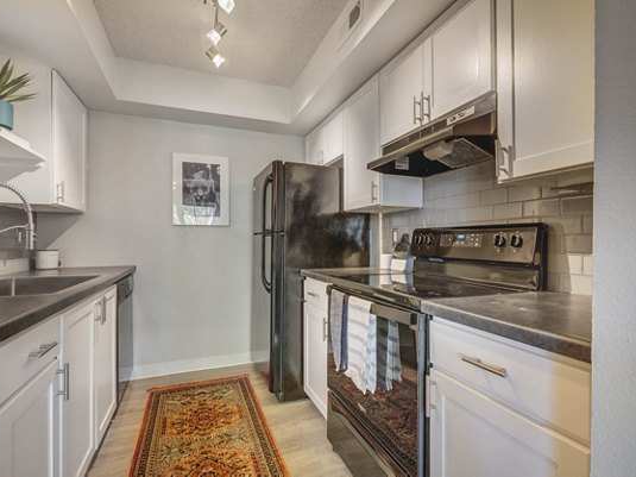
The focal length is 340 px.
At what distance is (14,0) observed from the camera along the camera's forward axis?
4.97 ft

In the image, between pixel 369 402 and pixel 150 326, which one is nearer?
pixel 369 402

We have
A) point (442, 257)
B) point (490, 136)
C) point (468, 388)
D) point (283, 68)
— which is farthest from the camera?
point (283, 68)

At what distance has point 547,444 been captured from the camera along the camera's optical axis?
2.49 ft

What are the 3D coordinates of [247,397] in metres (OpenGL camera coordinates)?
(-0.51, -1.15, -2.46)

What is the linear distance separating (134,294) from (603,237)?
316 cm

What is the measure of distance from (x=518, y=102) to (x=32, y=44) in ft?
7.93

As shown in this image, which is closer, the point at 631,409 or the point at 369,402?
the point at 631,409

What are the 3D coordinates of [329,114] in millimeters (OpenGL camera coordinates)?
(100, 1041, -2851)

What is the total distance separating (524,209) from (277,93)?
7.66 feet

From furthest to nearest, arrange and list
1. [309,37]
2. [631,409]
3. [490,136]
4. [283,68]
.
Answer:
[283,68]
[309,37]
[490,136]
[631,409]

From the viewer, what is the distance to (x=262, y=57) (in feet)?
8.49

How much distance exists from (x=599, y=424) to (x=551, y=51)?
1121mm

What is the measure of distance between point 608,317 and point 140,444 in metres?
2.23

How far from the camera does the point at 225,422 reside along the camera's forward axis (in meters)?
2.11

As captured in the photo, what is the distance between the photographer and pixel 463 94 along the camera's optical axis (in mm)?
1450

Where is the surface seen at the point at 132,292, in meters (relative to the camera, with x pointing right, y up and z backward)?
(-1.55, -0.45, -2.84)

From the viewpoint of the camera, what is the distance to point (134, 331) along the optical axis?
2893mm

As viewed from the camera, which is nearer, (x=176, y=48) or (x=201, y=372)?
(x=176, y=48)

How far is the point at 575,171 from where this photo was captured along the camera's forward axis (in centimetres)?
110

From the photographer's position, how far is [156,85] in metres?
2.68

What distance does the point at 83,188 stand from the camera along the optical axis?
2.66 meters

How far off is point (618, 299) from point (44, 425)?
1.53 m
